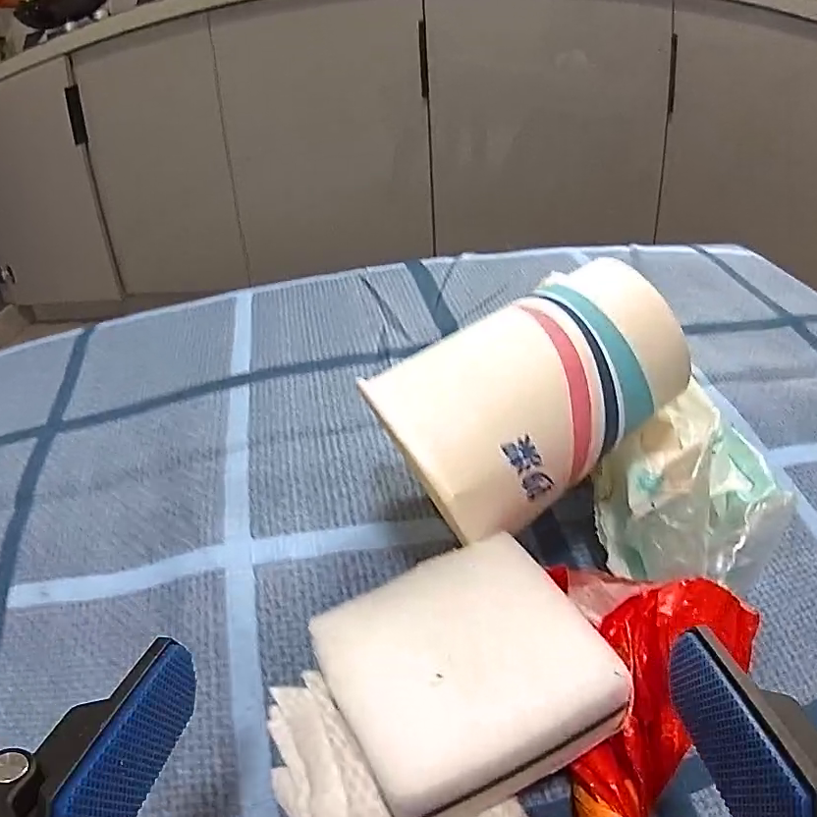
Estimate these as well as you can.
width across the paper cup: 2.1 inches.
